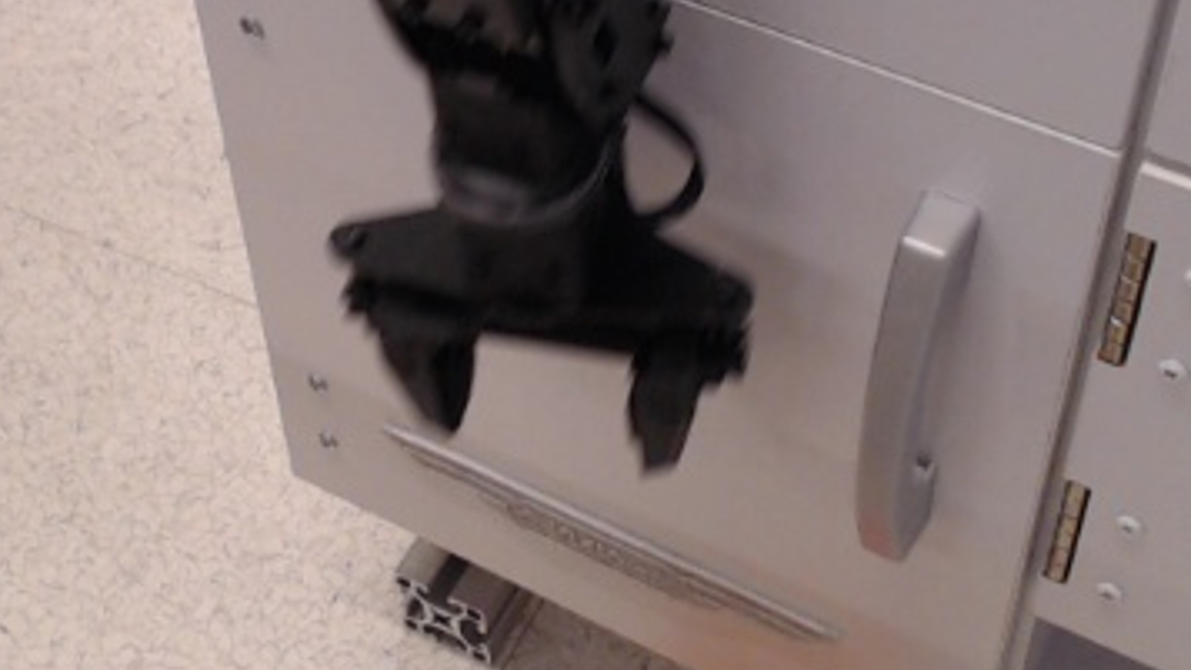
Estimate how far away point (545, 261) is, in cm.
46.0
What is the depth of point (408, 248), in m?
0.490
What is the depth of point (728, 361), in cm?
48.7
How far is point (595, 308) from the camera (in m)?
0.475
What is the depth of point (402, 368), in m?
0.509
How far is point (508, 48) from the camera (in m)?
0.422
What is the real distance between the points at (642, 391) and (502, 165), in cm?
8.4
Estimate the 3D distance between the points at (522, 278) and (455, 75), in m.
0.068
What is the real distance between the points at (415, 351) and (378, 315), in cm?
1.3
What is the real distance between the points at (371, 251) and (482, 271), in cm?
3.4
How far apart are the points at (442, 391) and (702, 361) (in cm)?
7.1
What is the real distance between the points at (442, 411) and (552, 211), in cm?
10.6
